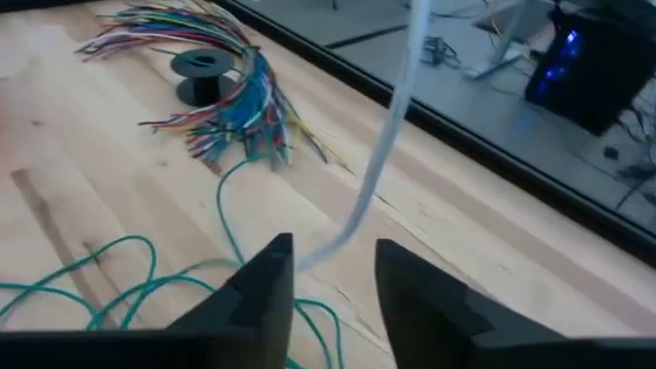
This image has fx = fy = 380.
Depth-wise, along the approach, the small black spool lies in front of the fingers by 319 mm.
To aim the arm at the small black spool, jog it 116 mm left and 35 mm up.
